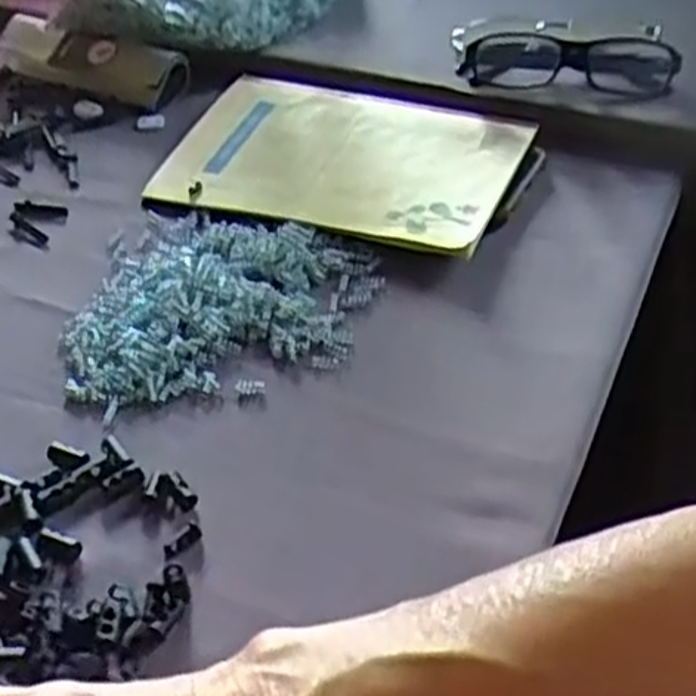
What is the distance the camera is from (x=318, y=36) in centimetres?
72.5

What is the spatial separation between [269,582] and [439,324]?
0.566ft

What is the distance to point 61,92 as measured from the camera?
70.0 cm

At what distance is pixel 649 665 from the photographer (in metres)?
0.317

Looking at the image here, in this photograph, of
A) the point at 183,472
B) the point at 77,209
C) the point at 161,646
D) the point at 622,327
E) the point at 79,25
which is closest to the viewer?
the point at 161,646

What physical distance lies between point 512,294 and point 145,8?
0.357m

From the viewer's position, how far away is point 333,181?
0.582 meters

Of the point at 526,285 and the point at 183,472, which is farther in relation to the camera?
the point at 526,285

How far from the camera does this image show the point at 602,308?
50.4cm

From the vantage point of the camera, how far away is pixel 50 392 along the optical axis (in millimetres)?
474

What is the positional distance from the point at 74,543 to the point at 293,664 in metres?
0.132

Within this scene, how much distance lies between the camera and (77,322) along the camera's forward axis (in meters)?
0.508

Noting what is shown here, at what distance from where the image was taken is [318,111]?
0.652 metres

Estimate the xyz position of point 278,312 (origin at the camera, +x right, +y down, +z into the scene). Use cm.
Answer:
(-3.6, -1.8, 50.2)

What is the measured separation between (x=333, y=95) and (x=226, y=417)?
0.292m

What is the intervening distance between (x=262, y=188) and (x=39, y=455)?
8.64 inches

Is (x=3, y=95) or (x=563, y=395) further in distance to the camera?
(x=3, y=95)

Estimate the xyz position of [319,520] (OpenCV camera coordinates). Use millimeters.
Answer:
(-12, 74, 419)

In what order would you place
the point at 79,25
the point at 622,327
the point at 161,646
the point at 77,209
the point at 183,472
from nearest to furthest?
the point at 161,646 < the point at 183,472 < the point at 622,327 < the point at 77,209 < the point at 79,25

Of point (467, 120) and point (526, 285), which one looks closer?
point (526, 285)

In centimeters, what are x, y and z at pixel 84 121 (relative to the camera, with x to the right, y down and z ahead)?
(-18.4, -15.8, 67.4)

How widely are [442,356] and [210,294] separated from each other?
0.406ft

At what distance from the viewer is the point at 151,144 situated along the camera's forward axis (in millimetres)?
648
